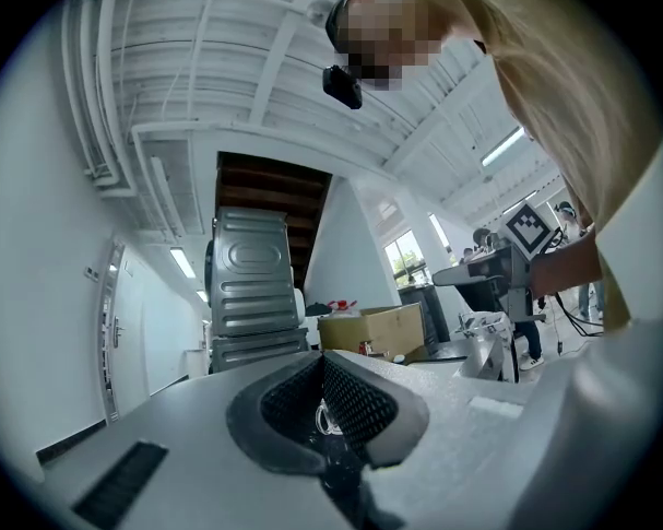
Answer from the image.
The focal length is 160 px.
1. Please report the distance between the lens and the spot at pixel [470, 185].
252.8 centimeters, roughly.
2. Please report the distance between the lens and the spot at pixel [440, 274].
23.4 centimeters, roughly.
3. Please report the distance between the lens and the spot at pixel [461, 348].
63.9 centimeters, roughly.
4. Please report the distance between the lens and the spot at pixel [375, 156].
184.4 centimeters, roughly.
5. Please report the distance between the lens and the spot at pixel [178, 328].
252.0 centimeters, roughly.
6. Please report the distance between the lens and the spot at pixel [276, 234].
107.9 centimeters, roughly.
